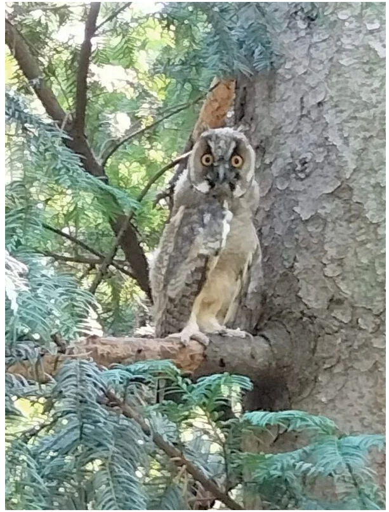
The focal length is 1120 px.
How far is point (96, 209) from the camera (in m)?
1.52
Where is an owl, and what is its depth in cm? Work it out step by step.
Pixel: (207, 241)
Endpoints: (186, 342), (230, 128)
Apparent size = sqrt((230 - 186)**2 + (342 - 128)**2) = 218 px
Physical size ~ 30.8 cm
Distance from the camera = focal length * physical size / apparent size = 1120 * 30.8 / 218 = 158.2 cm
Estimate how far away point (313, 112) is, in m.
1.62
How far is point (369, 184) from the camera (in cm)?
156.5
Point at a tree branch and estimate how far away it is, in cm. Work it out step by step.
Pixel: (77, 147)
Endpoints: (7, 21), (150, 296)
Apparent size = sqrt((150 - 7)**2 + (296 - 21)**2) = 310 px
Physical size ~ 42.9 cm
Distance from the camera = focal length * physical size / apparent size = 1120 * 42.9 / 310 = 155.0 cm
